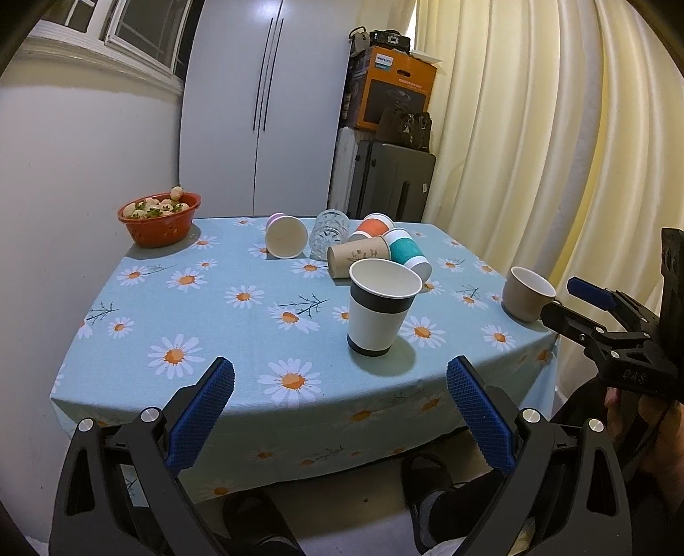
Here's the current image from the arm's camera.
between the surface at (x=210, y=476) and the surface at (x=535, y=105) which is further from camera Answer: the surface at (x=535, y=105)
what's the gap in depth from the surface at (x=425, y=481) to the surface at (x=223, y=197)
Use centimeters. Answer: 112.5 cm
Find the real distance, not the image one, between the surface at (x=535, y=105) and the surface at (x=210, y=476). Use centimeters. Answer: 142.8 cm
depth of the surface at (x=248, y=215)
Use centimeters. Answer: 169.2 cm
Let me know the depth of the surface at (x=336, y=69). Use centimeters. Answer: 132.7 cm
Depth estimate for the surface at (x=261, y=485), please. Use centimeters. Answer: 31.1 cm
